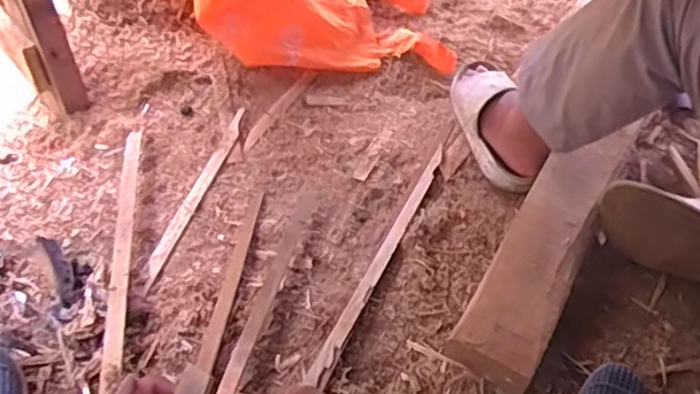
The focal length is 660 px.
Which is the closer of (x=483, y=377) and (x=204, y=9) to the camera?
(x=483, y=377)

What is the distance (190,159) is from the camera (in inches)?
46.48

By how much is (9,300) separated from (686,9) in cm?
97.0

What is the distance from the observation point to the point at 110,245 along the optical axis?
1.040m

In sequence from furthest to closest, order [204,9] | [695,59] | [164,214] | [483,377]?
1. [204,9]
2. [164,214]
3. [483,377]
4. [695,59]

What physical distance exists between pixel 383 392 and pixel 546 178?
43.4cm

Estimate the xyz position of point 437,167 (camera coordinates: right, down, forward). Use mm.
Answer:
(157, -52, 1146)

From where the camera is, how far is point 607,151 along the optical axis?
108.8cm

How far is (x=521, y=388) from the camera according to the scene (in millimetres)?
842

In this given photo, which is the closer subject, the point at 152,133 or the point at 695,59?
the point at 695,59

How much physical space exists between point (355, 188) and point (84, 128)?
49.2 cm

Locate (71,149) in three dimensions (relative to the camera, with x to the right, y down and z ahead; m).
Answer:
(-0.471, -0.079, 1.198)

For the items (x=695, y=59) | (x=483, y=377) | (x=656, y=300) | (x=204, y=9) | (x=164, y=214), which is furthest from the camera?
(x=204, y=9)

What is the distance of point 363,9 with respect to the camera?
4.617 feet

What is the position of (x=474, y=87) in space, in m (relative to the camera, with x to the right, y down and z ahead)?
(0.229, -0.197, 1.183)

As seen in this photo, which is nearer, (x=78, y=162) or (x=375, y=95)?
(x=78, y=162)

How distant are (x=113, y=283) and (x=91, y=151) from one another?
309 mm

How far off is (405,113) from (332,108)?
139mm

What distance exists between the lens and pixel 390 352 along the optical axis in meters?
0.923

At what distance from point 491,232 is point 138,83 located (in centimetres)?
69.3

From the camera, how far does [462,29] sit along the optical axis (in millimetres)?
1458

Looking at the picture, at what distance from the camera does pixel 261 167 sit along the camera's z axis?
3.820ft

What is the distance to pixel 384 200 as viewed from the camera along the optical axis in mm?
1110
